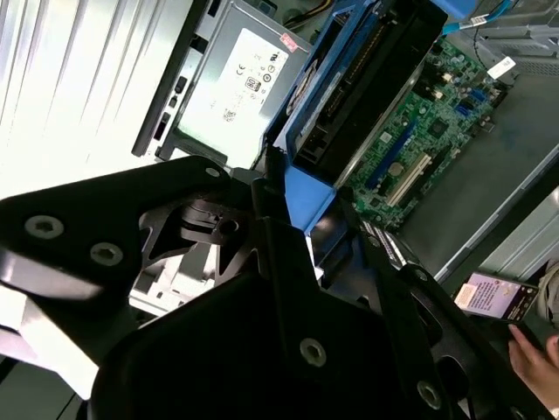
* **the spot at pixel (21, 80) depth beyond the spot at pixel (306, 146):** 11.7 in
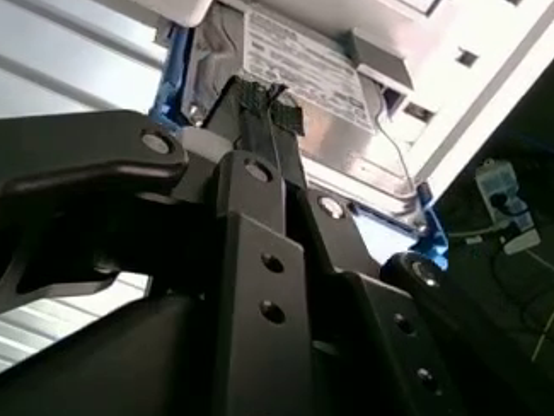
* **the spot at pixel (34, 323) depth beyond the spot at pixel (239, 389):** 16.2 in
